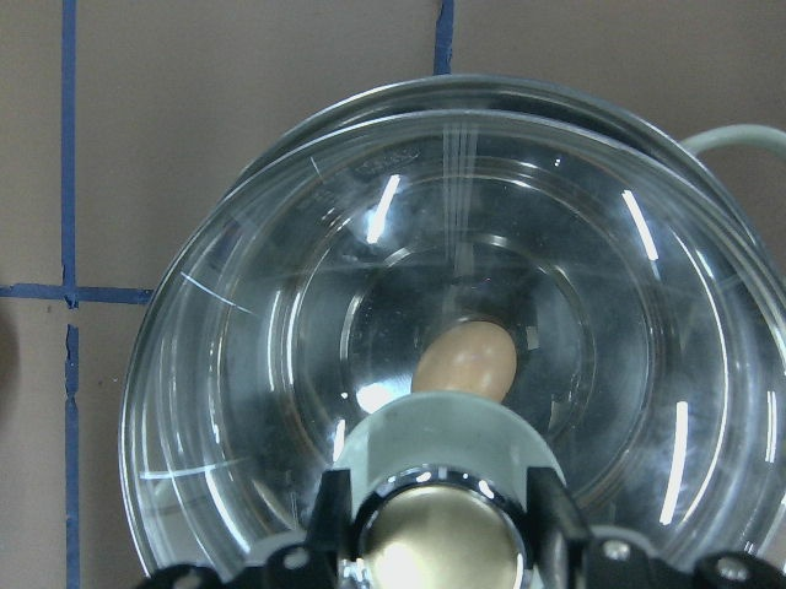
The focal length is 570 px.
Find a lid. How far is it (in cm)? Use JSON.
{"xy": [470, 236], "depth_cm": 28.1}
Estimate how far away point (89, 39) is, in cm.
36.2
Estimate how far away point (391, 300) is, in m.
0.303
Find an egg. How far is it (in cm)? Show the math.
Pixel: (470, 358)
Edge pixels: (424, 353), (516, 364)
Size in the image = sqrt((516 - 424)**2 + (364 - 353)**2) = 93 px
Real size ~ 5.0 cm
Depth = focal length * real size / size in the image = 570 * 5.0 / 93 = 30.6 cm
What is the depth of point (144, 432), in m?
0.221
